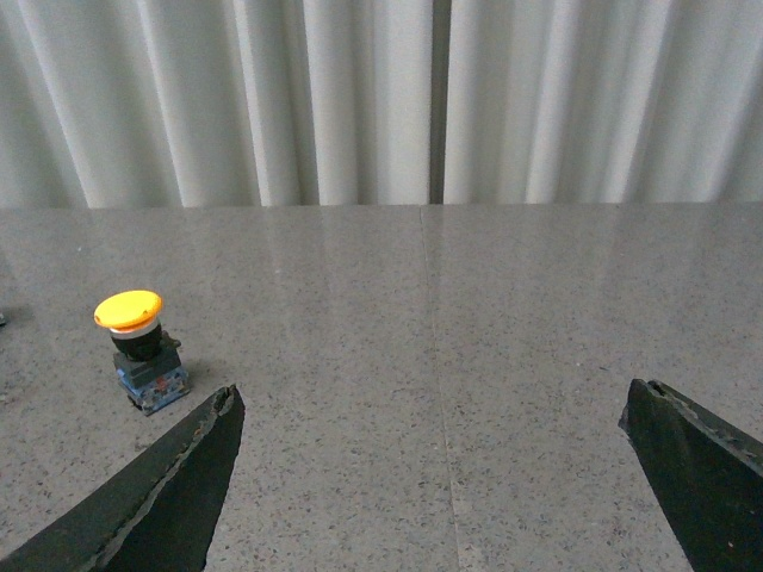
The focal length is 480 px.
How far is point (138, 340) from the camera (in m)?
0.288
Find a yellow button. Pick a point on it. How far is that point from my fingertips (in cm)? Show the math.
Where the fingertips would meet: pixel (419, 398), depth ≈ 10.0 cm
Yellow button: pixel (123, 310), depth ≈ 28.7 cm
Forward = object depth − fingertip depth = 28.7 − 10.0 = 18.7 cm
Right of the fingertips ≈ -16.5 cm
Down from the fingertips ≈ -1.1 cm
Total distance = √(forward² + right² + down²) = √(18.7² + (-16.5)² + (-1.1)²) = 25.0 cm
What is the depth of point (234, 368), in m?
0.354
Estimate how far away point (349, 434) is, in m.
0.299
